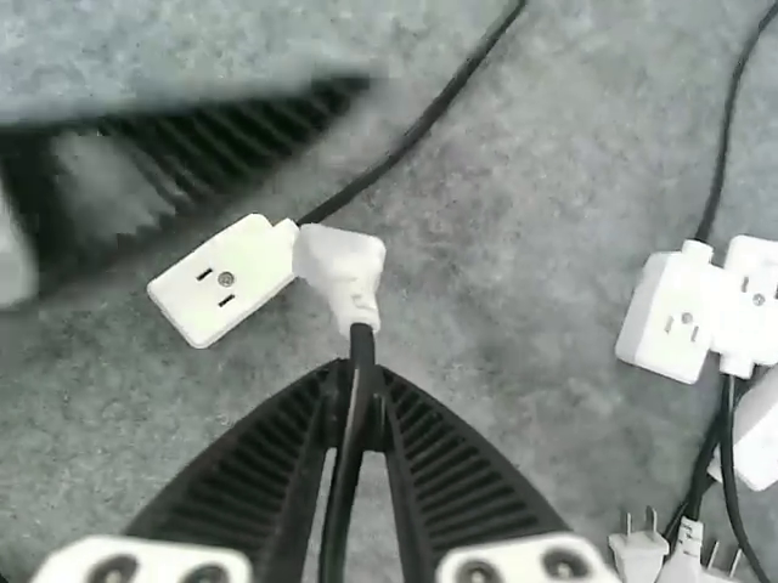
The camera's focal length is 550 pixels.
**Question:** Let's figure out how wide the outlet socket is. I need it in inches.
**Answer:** Approximately 1.2in

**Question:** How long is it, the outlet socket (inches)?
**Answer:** Approximately 2.2in

